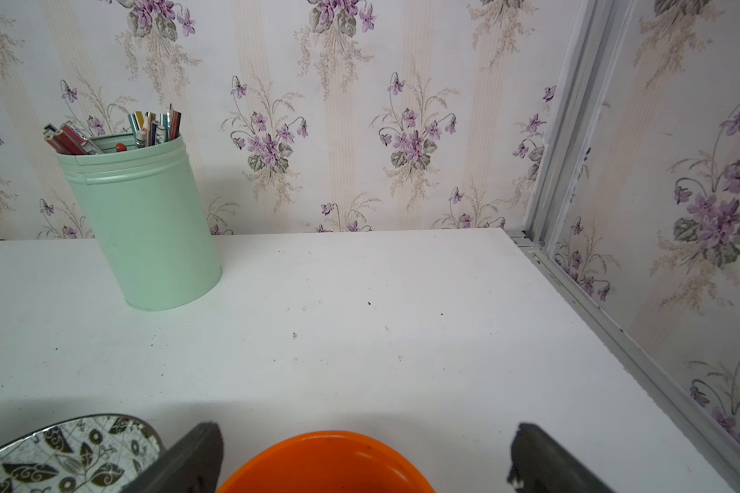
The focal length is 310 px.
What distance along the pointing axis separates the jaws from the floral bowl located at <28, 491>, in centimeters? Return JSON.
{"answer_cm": 2.7}
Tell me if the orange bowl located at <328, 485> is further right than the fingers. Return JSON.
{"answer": false}
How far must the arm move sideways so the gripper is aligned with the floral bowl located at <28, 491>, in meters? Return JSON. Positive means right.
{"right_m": -0.169}
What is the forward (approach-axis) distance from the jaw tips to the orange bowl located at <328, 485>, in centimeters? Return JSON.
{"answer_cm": 3.1}
